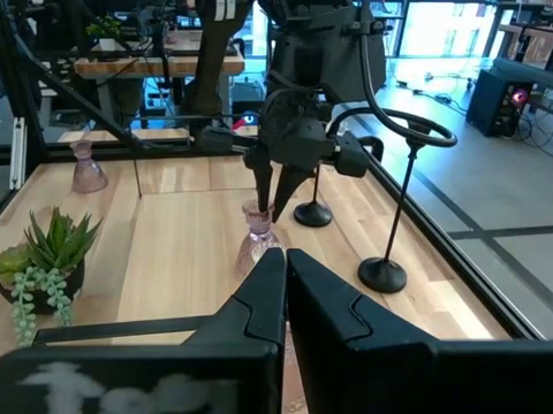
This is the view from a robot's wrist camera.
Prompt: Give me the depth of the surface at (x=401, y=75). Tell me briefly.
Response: 4.64 m.

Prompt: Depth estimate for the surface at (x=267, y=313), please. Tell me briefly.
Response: I'd say 0.07 m.

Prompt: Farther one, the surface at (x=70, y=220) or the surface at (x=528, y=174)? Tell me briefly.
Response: The surface at (x=528, y=174), it's more distant.

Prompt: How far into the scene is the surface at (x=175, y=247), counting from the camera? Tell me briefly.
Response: 0.52 m or so.

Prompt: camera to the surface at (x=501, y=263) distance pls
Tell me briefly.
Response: About 1.93 m from the camera.

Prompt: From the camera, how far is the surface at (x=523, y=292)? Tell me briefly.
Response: The camera is 1.77 m from the surface at (x=523, y=292).

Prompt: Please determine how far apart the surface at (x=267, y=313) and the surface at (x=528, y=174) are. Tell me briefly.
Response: 3.29 m or so.

